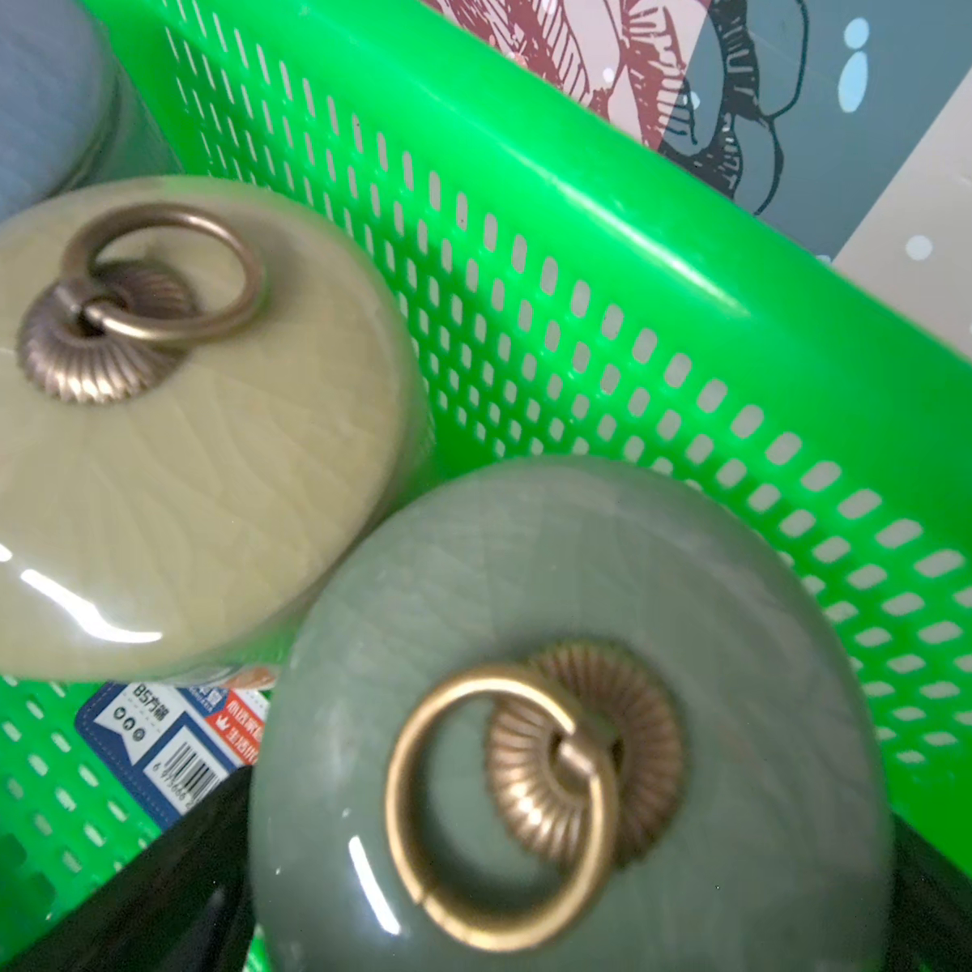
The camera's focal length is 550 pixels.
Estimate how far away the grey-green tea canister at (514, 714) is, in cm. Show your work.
True size ≈ 7.6 cm
Edge pixels: (270, 714), (870, 714)
Size in pixels = 870 - 270 = 600 px
Distance from the camera = focal length · true size / size in pixels = 550 · 7.6 / 600 = 7.0 cm
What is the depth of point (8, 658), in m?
0.070
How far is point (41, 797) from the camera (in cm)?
13.8
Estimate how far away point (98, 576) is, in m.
0.070
